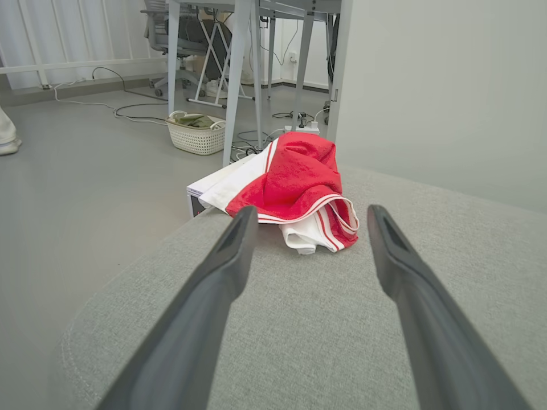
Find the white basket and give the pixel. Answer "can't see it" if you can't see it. [197, 134]
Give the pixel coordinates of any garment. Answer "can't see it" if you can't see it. [296, 187]
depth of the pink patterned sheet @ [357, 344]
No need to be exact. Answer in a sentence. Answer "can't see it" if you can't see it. can't see it
